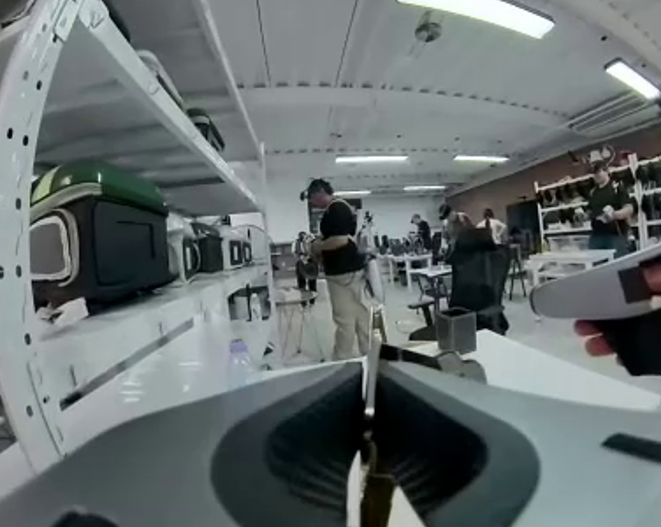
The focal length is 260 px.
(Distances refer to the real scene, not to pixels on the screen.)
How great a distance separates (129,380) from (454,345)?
3.873 feet

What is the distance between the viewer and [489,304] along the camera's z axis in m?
1.556

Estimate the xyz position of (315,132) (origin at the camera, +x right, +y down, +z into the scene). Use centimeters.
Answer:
(-24.2, -186.6, 352.7)

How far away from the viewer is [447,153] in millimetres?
4127

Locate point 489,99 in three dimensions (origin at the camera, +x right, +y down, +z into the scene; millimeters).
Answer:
(1991, -2075, 2619)

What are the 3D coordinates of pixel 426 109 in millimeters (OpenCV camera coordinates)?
(1198, -1963, 2903)

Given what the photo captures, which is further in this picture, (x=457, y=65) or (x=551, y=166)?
(x=551, y=166)

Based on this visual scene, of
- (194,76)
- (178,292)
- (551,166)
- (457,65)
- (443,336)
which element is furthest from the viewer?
(551,166)

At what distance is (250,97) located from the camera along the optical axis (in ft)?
7.838

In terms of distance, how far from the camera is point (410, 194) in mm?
4782

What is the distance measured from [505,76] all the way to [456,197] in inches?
116.65

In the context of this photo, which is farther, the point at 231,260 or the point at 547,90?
the point at 547,90

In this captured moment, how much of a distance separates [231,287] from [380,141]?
3.878 meters

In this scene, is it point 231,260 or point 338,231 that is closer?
point 231,260

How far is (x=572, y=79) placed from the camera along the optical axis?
1.903m

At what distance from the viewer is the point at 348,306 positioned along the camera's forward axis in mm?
2175

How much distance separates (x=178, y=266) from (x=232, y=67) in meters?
2.190

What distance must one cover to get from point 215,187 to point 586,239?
15.725 ft

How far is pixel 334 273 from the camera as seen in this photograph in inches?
82.85

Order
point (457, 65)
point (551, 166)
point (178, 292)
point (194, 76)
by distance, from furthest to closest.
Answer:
point (551, 166) > point (457, 65) > point (194, 76) > point (178, 292)

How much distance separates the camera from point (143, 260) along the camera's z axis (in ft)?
1.612

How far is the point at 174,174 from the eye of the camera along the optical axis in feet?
2.959

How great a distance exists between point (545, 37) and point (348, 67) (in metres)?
1.887
